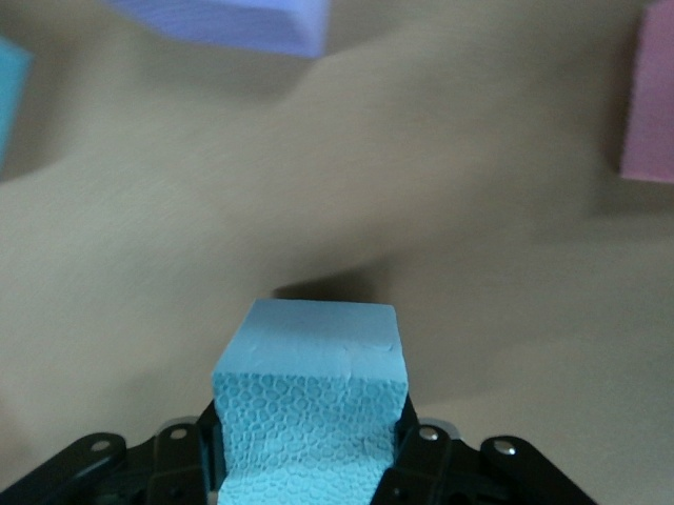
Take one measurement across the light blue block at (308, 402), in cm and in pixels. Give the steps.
True span ≈ 5.6 cm
Edge pixels: (215, 402), (403, 402)
Apparent span = 403 − 215 = 188 px
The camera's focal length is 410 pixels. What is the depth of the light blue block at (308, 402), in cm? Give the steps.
Depth = focal length × true span ÷ apparent span = 410 × 5.6 ÷ 188 = 12.2 cm
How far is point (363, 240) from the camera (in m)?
0.176
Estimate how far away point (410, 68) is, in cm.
15.6
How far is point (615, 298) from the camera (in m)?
0.175
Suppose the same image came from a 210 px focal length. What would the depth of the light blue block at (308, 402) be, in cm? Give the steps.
Depth = focal length × true span ÷ apparent span = 210 × 5.6 ÷ 188 = 6.3 cm
